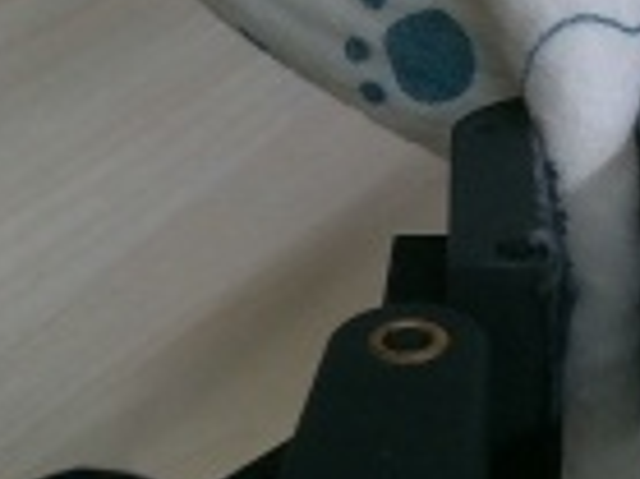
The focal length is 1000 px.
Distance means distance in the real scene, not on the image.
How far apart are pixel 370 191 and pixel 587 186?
18.5 centimetres

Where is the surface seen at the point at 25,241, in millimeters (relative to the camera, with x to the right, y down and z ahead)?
(-70, 0, 261)

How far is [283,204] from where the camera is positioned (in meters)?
0.268

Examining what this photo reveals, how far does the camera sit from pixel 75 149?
0.269m

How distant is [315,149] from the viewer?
274mm

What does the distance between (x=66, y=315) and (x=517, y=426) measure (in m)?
0.193

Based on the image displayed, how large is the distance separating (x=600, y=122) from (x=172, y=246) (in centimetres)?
18.8

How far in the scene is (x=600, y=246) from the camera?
0.088 metres

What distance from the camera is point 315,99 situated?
279mm

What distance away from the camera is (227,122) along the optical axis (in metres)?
0.275

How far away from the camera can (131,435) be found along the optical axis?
248 mm

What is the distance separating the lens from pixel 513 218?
0.078 metres

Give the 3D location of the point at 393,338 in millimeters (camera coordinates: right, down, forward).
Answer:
(5, 7, 69)

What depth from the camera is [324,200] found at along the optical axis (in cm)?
27.0

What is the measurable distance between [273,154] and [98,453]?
0.084 meters

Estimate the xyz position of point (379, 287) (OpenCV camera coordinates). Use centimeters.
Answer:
(1.6, 1.2, 26.3)

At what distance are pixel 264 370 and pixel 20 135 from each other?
8.7 centimetres
